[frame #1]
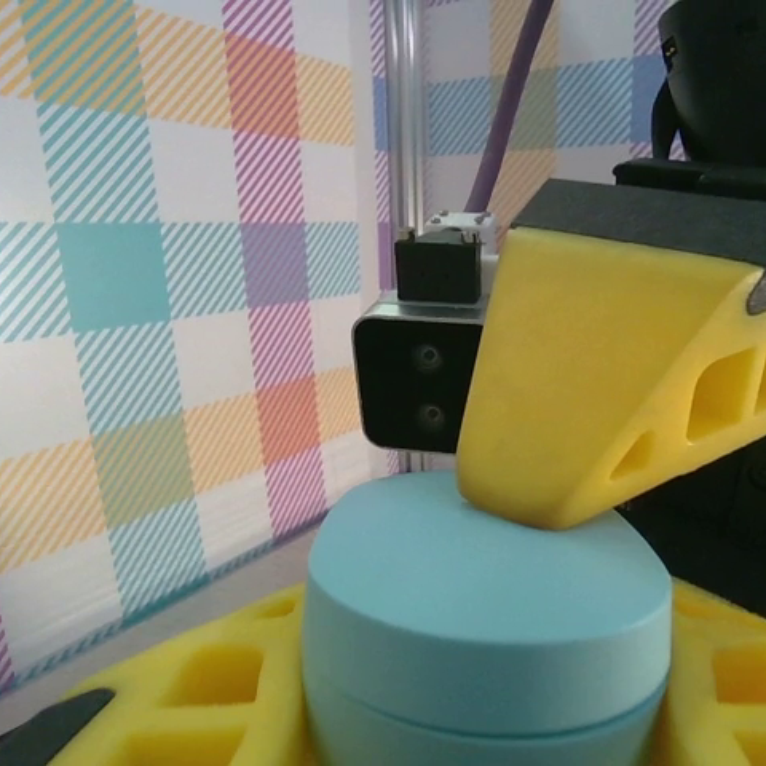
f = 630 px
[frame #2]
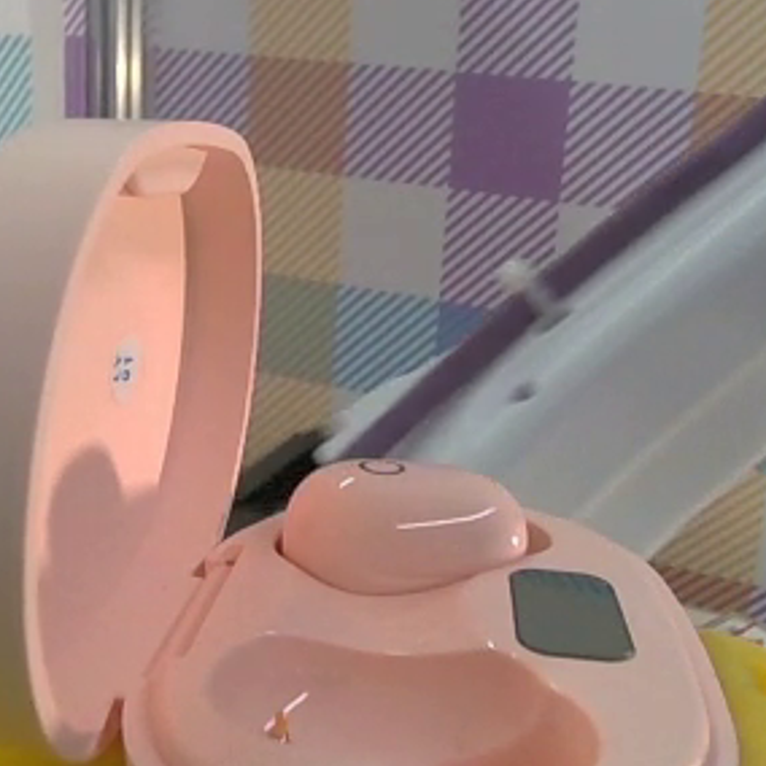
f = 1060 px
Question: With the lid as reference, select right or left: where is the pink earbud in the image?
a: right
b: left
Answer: a: right

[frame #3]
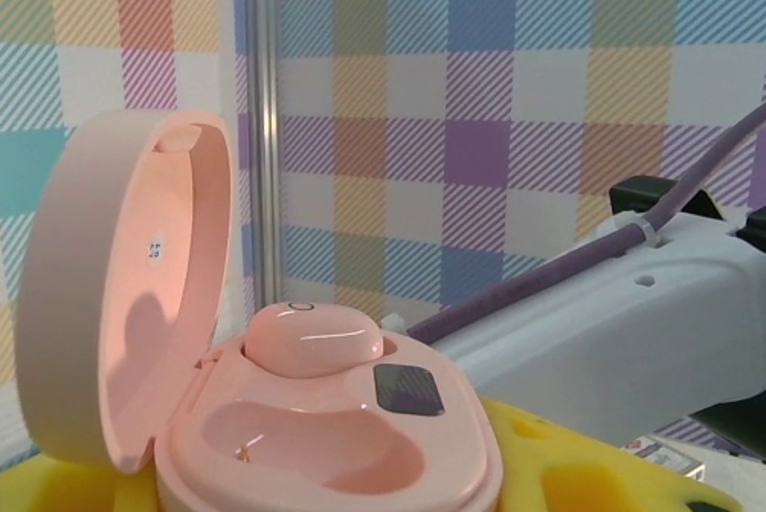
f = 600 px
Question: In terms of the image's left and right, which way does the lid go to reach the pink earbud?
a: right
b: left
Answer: a: right

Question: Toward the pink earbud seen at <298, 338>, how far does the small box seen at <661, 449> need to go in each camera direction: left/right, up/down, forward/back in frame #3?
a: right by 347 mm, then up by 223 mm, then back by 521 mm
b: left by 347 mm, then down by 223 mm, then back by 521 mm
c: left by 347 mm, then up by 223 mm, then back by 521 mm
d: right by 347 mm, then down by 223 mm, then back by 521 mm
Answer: c: left by 347 mm, then up by 223 mm, then back by 521 mm

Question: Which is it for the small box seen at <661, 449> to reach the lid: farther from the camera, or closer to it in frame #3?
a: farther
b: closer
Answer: b: closer

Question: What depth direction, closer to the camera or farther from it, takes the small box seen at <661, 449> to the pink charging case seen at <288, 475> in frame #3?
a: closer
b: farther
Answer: a: closer

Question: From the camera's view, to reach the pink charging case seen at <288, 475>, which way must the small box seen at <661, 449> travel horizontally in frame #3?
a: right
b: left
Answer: b: left

